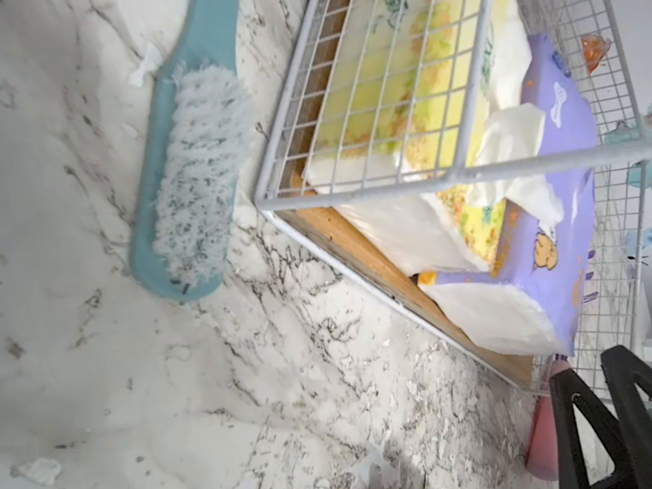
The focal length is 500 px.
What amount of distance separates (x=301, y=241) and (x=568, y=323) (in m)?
0.15

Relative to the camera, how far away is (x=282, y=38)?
204mm

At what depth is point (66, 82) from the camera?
13.7 centimetres

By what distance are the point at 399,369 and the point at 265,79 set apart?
155 mm

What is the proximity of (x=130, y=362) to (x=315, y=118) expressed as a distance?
0.10 metres

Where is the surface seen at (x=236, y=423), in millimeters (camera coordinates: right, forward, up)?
(-33, 182, -62)

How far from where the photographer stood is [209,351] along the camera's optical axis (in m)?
0.17

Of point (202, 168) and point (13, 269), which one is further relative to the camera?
point (202, 168)

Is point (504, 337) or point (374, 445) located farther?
point (504, 337)

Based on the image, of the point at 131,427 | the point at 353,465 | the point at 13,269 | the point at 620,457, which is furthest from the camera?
the point at 620,457

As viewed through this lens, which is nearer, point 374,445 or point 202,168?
point 202,168

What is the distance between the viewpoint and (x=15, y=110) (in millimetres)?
128

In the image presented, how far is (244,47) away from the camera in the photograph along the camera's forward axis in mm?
188

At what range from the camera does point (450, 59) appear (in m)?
0.17

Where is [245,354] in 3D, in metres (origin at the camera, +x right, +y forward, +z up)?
(-0.030, 0.186, -0.039)

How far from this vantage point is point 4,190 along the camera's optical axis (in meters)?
0.13

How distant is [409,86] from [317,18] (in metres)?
0.07

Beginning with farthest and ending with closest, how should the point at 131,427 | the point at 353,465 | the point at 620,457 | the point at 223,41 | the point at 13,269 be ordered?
the point at 620,457 > the point at 353,465 > the point at 223,41 > the point at 131,427 > the point at 13,269

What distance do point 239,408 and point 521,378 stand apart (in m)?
0.26

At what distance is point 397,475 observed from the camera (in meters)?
0.26

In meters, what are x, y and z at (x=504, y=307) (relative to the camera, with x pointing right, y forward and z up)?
(0.087, 0.243, -0.029)

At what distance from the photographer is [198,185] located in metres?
0.15

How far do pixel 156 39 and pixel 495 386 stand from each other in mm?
314
